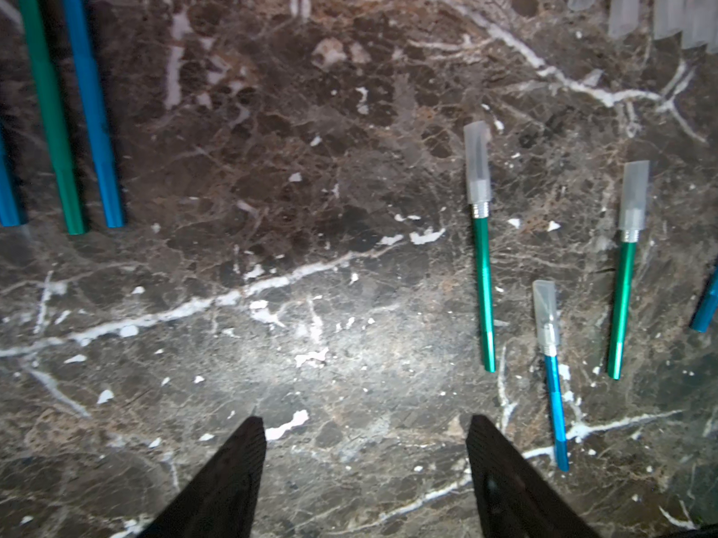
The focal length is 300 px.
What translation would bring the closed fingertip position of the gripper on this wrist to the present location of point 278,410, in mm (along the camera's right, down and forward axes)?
(-49, 30, 84)

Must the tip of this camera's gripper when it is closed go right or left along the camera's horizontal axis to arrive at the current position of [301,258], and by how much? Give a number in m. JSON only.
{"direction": "left", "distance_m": 0.033}

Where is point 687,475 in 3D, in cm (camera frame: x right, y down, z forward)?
(28.7, 16.8, 26.2)

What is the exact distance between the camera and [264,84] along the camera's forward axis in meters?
0.145

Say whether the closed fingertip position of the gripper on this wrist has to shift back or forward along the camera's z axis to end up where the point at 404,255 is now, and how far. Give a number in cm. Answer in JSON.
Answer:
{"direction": "forward", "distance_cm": 7.9}

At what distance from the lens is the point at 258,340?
170 millimetres

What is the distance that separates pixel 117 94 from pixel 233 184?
0.059 metres

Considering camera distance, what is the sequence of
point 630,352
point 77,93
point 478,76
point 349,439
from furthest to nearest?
1. point 630,352
2. point 349,439
3. point 478,76
4. point 77,93

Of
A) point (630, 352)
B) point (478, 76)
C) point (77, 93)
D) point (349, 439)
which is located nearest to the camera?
point (77, 93)

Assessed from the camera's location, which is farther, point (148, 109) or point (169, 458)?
point (169, 458)

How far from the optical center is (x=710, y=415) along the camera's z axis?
253 mm

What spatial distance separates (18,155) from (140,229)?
54 millimetres

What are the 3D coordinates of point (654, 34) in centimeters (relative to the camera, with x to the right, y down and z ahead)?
(17.8, -13.2, 17.5)

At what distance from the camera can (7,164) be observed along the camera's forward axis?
0.428 ft

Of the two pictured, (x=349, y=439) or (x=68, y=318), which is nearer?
(x=68, y=318)

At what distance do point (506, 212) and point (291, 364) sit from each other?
0.154 meters

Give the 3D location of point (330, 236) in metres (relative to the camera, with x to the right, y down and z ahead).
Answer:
(-0.015, -0.017, 0.166)

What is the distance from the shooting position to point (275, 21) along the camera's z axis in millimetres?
141

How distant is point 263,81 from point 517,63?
5.47 inches

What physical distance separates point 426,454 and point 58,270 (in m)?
0.230

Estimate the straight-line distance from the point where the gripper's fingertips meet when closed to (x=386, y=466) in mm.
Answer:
130

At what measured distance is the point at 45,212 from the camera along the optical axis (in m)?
0.140

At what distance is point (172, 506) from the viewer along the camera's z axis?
0.064 metres

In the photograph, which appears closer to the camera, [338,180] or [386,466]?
[338,180]

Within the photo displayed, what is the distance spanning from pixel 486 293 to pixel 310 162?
0.125 meters

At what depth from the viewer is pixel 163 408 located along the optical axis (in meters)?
0.168

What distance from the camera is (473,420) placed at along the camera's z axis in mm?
92
